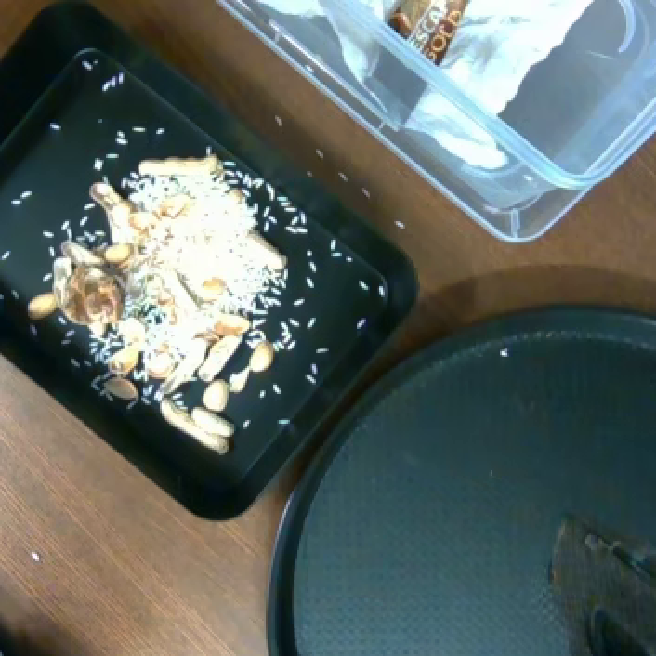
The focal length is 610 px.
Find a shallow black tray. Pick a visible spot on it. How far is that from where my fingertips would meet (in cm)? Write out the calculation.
Where the fingertips would meet: at (260, 550), depth ≈ 9.5 cm
Shallow black tray: at (23, 142), depth ≈ 38.0 cm
Forward = object depth - fingertip depth = 38.0 - 9.5 = 28.5 cm
Right of the fingertips ≈ -15.3 cm
Down from the fingertips ≈ -15.7 cm
Straight-line distance = sqrt(forward^2 + right^2 + down^2) = sqrt(28.5^2 + (-15.3)^2 + (-15.7)^2) = 36.0 cm
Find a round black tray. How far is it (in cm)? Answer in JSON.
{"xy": [584, 411], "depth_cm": 37.0}
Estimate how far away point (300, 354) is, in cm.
37.5
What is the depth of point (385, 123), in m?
0.370
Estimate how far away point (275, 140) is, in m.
0.379
